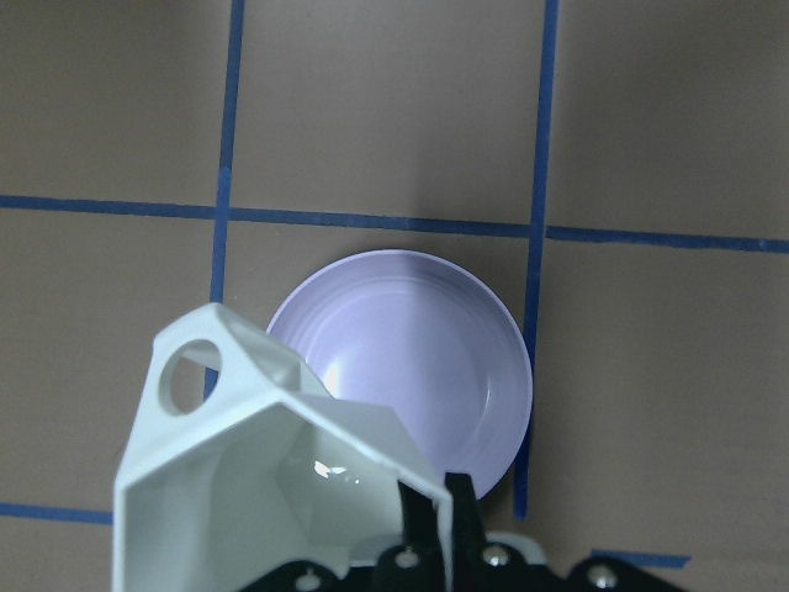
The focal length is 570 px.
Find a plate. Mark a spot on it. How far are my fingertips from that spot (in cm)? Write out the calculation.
Where the fingertips would meet: at (441, 502), depth ≈ 16.0 cm
Plate: at (398, 329), depth ≈ 42.4 cm
Forward = object depth - fingertip depth = 42.4 - 16.0 = 26.4 cm
Right of the fingertips ≈ -1.3 cm
Down from the fingertips ≈ -3.3 cm
Total distance = √(forward² + right² + down²) = √(26.4² + (-1.3)² + (-3.3)²) = 26.6 cm
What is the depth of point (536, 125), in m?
0.425
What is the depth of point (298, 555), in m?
0.214
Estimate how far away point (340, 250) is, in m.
0.430
